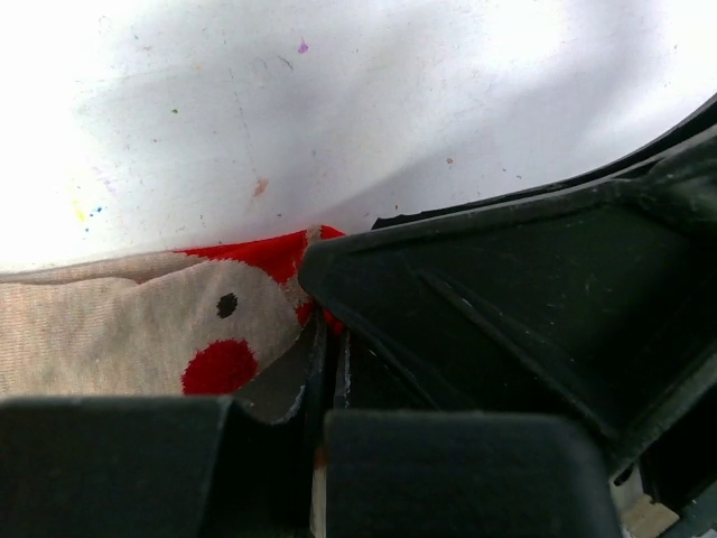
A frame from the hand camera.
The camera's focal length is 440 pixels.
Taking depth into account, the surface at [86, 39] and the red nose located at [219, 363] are 88 mm apart.
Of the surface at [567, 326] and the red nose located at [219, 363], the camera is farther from the red nose located at [219, 363].
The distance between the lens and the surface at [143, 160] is 112 mm.
